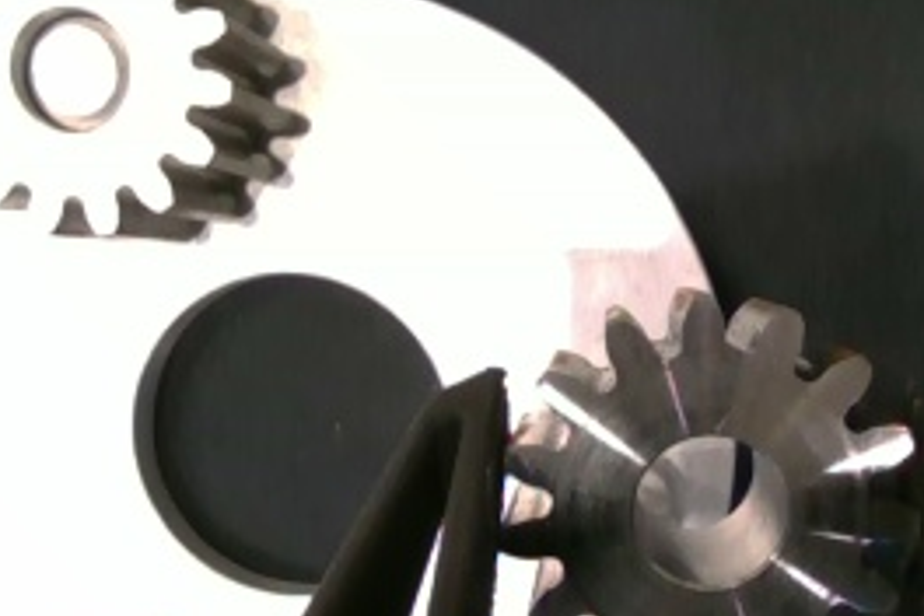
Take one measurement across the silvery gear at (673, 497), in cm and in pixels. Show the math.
Physical size ≈ 3.4 cm
Edge pixels: (544, 497), (883, 497)
Size in the image = 883 − 544 = 339 px
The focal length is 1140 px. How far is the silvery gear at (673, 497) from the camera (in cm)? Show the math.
Distance from the camera = focal length × physical size / size in the image = 1140 × 3.4 / 339 = 11.4 cm
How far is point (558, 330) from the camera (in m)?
0.171
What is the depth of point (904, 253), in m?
0.175
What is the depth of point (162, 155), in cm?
14.2
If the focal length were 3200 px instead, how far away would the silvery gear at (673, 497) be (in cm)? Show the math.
Distance from the camera = focal length × physical size / size in the image = 3200 × 3.4 / 339 = 32.1 cm
